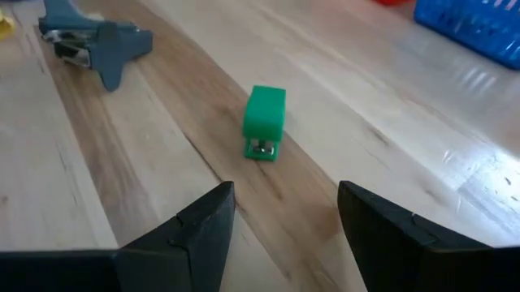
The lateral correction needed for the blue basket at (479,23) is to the right.
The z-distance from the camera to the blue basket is 18.5 centimeters.
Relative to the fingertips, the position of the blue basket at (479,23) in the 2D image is higher.
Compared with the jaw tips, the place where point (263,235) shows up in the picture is lower.
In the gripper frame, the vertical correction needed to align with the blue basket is 7.3 centimeters up.
